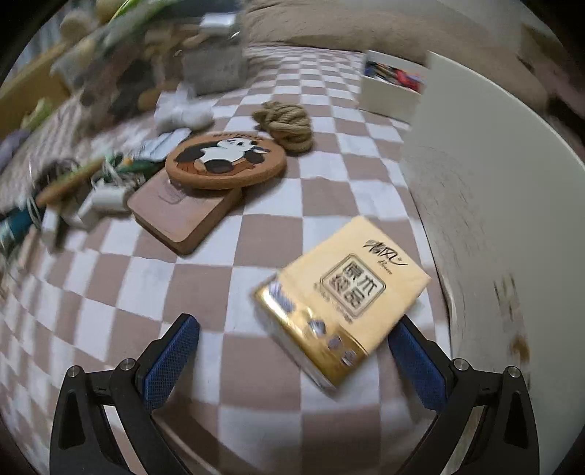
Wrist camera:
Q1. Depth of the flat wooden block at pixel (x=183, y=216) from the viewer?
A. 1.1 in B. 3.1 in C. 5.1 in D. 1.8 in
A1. C

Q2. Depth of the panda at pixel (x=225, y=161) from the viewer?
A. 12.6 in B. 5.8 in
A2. B

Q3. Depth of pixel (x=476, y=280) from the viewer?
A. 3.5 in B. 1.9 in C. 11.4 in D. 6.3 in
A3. A

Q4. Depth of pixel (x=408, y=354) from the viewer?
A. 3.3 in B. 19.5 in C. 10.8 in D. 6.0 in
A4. A

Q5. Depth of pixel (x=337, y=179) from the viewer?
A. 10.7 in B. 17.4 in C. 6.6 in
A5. C

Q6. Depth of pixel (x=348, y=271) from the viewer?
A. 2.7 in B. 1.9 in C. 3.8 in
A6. C

